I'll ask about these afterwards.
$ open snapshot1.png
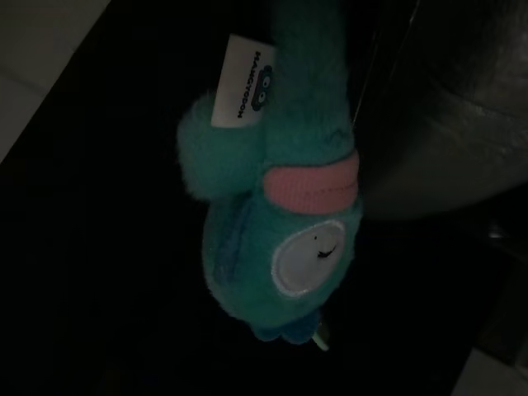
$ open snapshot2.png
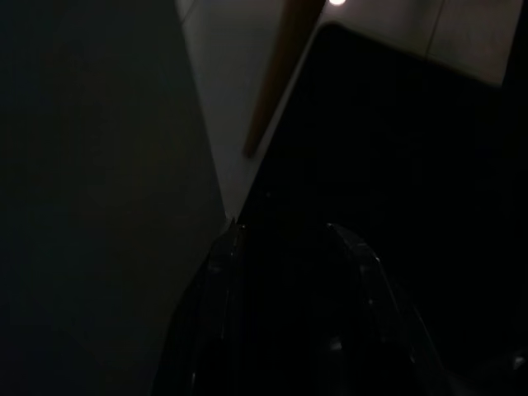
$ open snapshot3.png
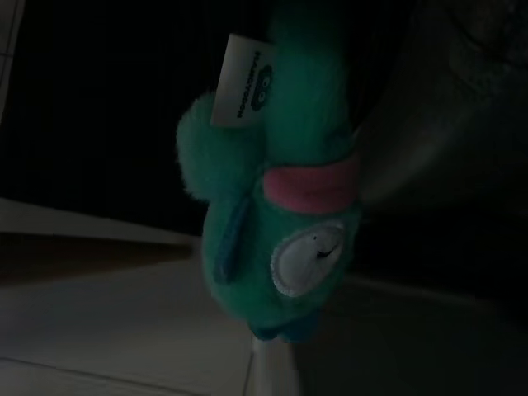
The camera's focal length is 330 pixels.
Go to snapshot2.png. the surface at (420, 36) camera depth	81.8 centimeters
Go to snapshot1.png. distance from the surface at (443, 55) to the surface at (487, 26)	1.7 centimeters
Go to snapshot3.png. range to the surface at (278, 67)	7.1 centimeters
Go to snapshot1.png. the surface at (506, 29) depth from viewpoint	8.1 centimeters
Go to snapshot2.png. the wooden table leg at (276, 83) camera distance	52.4 centimeters
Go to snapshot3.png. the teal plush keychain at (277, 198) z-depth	8.4 centimeters
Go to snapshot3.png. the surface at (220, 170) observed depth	8.2 centimeters
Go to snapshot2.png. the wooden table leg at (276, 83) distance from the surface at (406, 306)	49.6 centimeters
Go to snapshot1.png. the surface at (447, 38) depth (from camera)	9.1 centimeters
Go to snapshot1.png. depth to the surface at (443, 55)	9.8 centimeters
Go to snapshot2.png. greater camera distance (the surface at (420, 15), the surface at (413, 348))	the surface at (420, 15)
